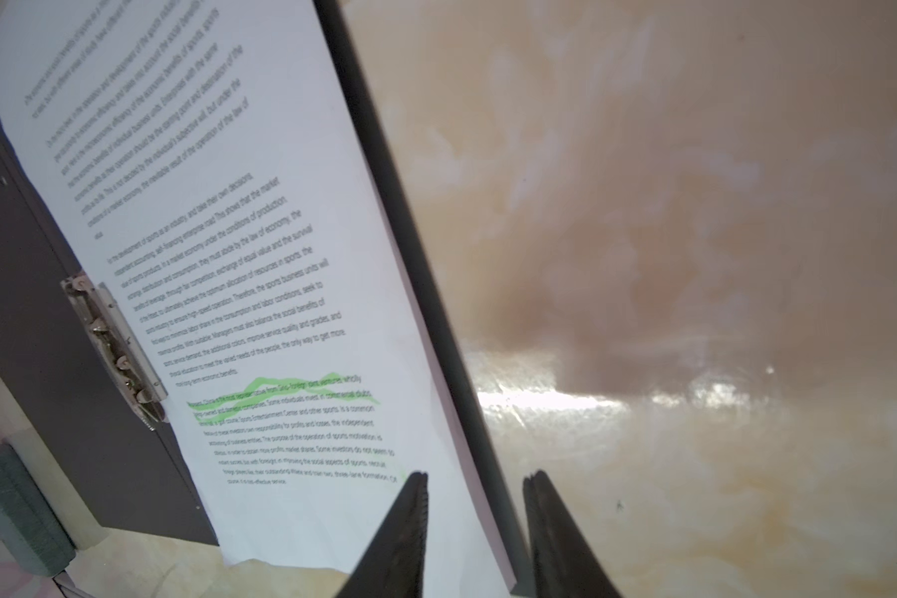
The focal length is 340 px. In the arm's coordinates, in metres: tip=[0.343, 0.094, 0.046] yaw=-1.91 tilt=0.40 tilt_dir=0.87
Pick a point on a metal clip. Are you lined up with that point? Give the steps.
Metal clip: at (134, 376)
Spot straight below the gripper: (507, 410)
Offset right in the picture ≈ -0.253 m
Offset up in the picture ≈ -0.040 m (measured in the arm's xy plane; from this camera angle, the point appears above the landing spot)
Picture right, in the arm's axes = (cos(yaw), sin(yaw)) = (cos(-1.91), sin(-1.91)) = (-0.333, -0.943)
Picture up, in the arm's axes = (-sin(yaw), cos(yaw)) = (0.943, -0.333)
Move = offset right × picture right + offset up × picture up = -0.253 × (-0.333, -0.943) + (-0.040) × (0.943, -0.333) = (0.047, 0.252) m
Target = tip + move = (0.343, 0.094) + (0.047, 0.252) = (0.390, 0.346) m
Distance to move = √(0.047² + 0.252²) = 0.256 m
Lined up (within 0.02 m)? 0.256 ≥ 0.02, so no
